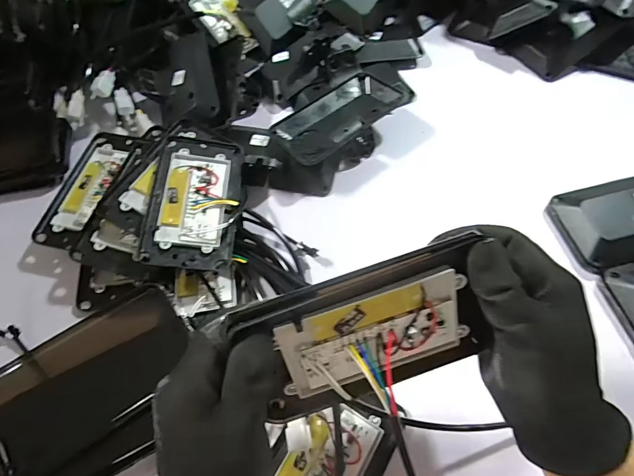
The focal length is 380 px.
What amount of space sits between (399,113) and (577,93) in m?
0.24

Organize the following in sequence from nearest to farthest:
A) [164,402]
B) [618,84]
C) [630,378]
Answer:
[164,402], [630,378], [618,84]

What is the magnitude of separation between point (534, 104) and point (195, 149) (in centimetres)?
43.7

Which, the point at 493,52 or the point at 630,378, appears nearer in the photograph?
the point at 630,378

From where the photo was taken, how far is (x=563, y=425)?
20.3cm

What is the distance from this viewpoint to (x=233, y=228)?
0.40 meters

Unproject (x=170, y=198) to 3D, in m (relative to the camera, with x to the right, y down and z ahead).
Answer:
(-0.152, -0.041, 0.398)

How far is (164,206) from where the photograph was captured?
39.3cm

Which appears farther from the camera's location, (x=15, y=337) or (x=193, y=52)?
(x=193, y=52)

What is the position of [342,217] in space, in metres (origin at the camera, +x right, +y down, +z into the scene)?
(0.029, -0.024, 0.443)

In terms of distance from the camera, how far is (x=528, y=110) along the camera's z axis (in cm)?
50.4

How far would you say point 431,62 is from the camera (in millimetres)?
556

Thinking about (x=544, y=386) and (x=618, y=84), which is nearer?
(x=544, y=386)

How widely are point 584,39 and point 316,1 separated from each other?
1.228ft

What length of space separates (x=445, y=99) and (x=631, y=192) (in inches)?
9.46

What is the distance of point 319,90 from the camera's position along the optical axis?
0.51 m

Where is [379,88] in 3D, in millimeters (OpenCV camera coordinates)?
(80, -191, 491)

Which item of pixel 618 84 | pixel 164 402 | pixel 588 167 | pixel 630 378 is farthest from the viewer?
pixel 618 84

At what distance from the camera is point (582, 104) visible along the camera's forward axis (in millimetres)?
502

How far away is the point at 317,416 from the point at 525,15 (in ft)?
1.82

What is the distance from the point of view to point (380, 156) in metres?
0.48

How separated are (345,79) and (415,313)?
0.38m

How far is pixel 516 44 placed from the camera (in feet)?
1.79
